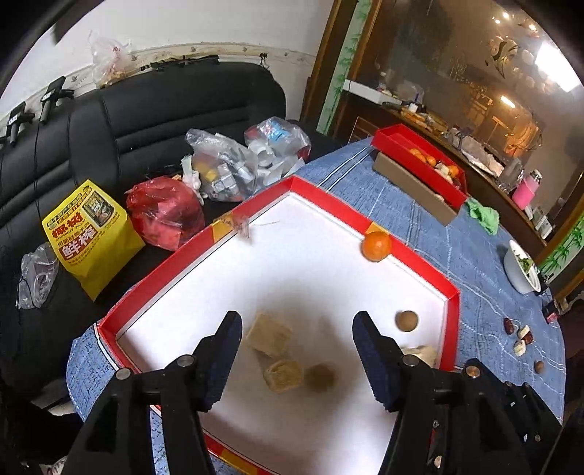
Q: What is the depth value of the point at (346, 311)?
[a] 56 millimetres [b] 30 millimetres [c] 201 millimetres [d] 106 millimetres
A: c
Q: Tell me: the point at (355, 72) or the point at (186, 276), which is nearer the camera?
[a] the point at (355, 72) [b] the point at (186, 276)
A: b
Q: Is the point at (336, 232) in front of the point at (134, 130), as seen from the camera?
[a] Yes [b] No
A: a
Q: Camera distance of the point at (381, 309)?
[a] 410 millimetres [b] 791 millimetres [c] 1524 millimetres [d] 213 millimetres
A: d
Q: How far is the point at (421, 120) from me, looking through this camera?
[a] 331 millimetres [b] 1083 millimetres [c] 491 millimetres [d] 730 millimetres
A: d
